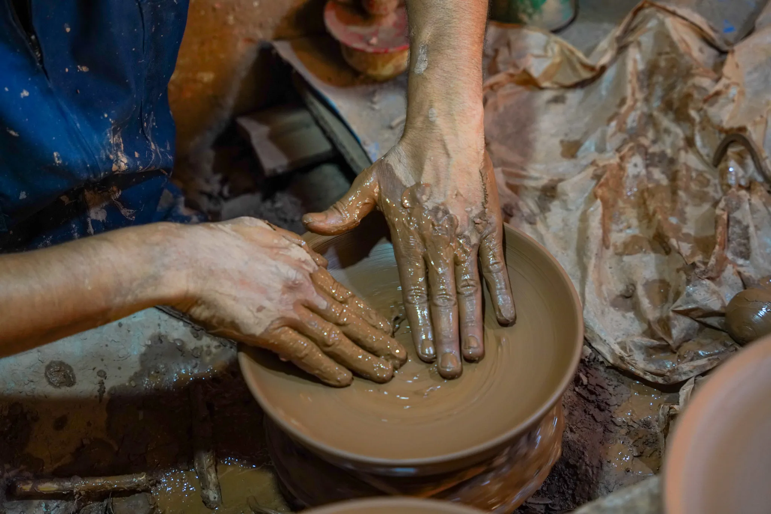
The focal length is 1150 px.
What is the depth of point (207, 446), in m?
0.99
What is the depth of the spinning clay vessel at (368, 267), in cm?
86.8
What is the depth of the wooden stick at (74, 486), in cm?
95.5
